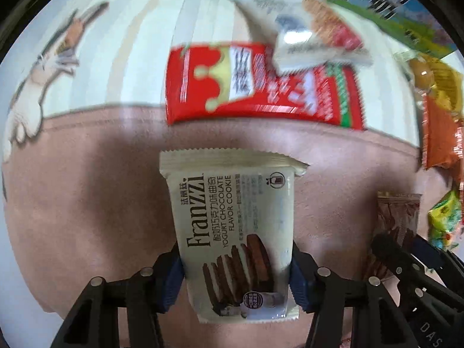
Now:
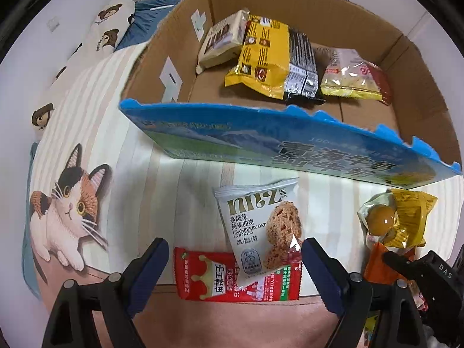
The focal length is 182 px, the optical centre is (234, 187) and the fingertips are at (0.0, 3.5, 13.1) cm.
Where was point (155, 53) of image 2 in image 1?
out of view
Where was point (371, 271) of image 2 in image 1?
[430, 126]
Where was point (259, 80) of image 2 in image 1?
out of view
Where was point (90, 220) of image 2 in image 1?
[66, 50]
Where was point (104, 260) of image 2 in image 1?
[65, 91]
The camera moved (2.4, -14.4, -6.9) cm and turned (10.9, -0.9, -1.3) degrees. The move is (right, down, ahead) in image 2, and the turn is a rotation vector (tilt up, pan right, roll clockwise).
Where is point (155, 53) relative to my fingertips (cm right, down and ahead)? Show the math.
Same point in image 1: out of view, so can't triangulate
Depth ~ 11.3 cm
Right of the camera ~ -6.7 cm
Down from the camera ~ -11.3 cm
Offset = (right, down, depth) - fingertips = (-6.7, -11.3, 11.3) - (0.0, 3.5, 13.1) = (-6.7, -14.8, -1.8) cm
Is that point where the fingertips would close? no
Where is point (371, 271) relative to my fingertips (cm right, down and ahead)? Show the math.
Same point in image 1: (430, 126)
Lens distortion: too large to triangulate
Depth ~ 15.2 cm
Right of the camera ~ 16.1 cm
Down from the camera ~ 10.0 cm
Offset = (right, down, depth) - fingertips = (16.1, 10.0, 15.2) - (0.0, 3.5, 13.1) = (16.1, 6.5, 2.1) cm
Is that point where the fingertips would close? no
